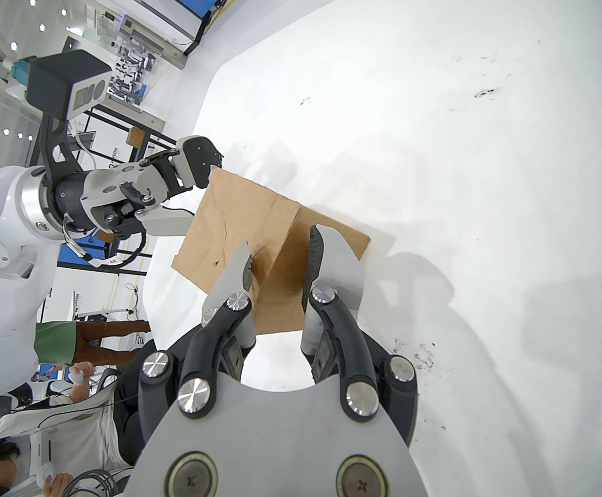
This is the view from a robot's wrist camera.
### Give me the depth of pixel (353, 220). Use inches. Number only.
6.9

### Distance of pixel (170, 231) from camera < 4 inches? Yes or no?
No.

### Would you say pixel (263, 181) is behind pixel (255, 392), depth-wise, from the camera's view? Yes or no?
Yes.

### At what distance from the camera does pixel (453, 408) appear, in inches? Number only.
4.2

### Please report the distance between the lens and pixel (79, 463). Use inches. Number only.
28.8

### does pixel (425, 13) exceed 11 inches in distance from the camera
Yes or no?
No.

